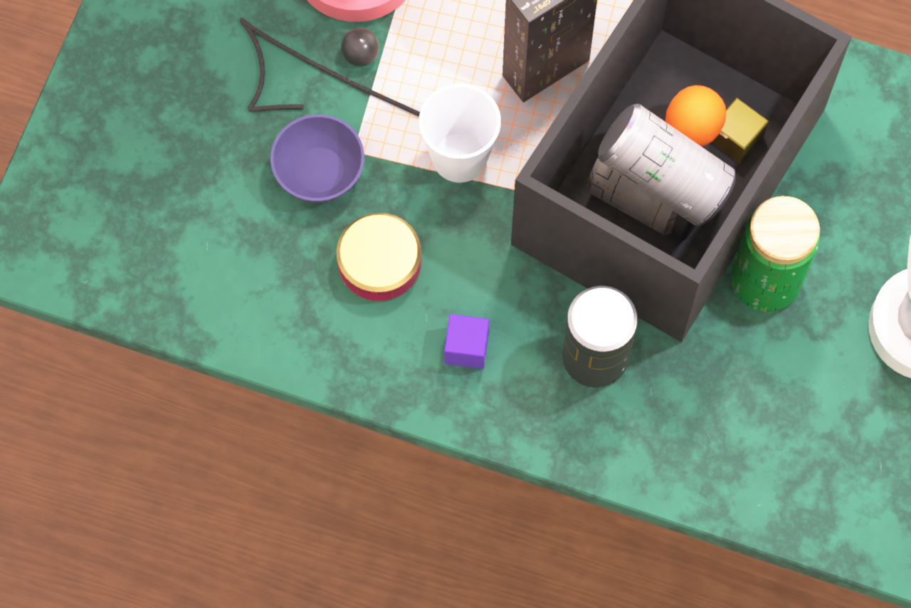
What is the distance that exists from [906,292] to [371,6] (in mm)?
623

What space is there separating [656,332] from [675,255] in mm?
85

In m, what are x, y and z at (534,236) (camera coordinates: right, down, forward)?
(0.079, -0.067, 2.227)

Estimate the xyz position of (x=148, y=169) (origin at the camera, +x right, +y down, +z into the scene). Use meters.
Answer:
(-0.316, -0.138, 2.316)

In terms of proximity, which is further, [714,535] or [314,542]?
[314,542]

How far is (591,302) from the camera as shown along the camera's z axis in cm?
213.8

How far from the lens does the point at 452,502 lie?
2975 mm

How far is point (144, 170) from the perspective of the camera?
7.599 feet

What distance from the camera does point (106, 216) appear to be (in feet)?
7.543

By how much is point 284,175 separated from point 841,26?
3.927ft

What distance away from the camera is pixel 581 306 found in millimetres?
2136

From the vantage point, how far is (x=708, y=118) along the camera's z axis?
2217mm

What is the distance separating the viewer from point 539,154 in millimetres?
2136

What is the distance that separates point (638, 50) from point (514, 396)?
0.381m

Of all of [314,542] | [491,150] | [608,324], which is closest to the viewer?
[608,324]

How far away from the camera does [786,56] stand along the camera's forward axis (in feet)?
7.429

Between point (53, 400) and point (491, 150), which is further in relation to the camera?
point (53, 400)
